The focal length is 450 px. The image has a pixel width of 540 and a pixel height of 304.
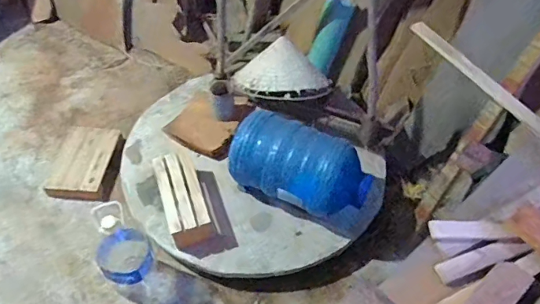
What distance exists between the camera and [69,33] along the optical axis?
2285 millimetres

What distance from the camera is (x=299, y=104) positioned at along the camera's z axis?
1.639 metres

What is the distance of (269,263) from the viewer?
1481 millimetres

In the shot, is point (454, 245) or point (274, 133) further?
point (274, 133)

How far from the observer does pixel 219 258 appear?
4.785 ft

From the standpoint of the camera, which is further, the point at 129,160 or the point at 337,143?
the point at 129,160

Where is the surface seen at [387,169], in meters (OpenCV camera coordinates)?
(0.457, 0.066, 1.752)

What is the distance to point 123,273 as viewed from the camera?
137.8 cm

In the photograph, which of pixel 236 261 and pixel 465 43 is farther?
pixel 465 43

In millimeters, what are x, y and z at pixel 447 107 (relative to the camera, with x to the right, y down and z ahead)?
(656, -163, 1667)

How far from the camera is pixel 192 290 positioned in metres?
1.459

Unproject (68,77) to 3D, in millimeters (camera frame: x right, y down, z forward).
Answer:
(-942, -350, 2115)

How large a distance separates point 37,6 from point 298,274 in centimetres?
189.9

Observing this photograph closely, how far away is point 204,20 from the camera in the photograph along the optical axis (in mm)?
2252

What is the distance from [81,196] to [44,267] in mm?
282

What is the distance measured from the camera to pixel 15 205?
1.677m

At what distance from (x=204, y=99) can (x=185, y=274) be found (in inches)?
28.72

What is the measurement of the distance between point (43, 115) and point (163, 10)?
72.3 centimetres

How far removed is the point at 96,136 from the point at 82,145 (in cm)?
6.7

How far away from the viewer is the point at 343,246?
149.7cm

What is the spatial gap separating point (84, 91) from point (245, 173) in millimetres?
1013

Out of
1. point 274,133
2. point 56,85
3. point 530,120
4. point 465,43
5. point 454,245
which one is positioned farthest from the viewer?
point 56,85

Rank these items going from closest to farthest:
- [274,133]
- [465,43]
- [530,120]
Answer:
1. [530,120]
2. [274,133]
3. [465,43]
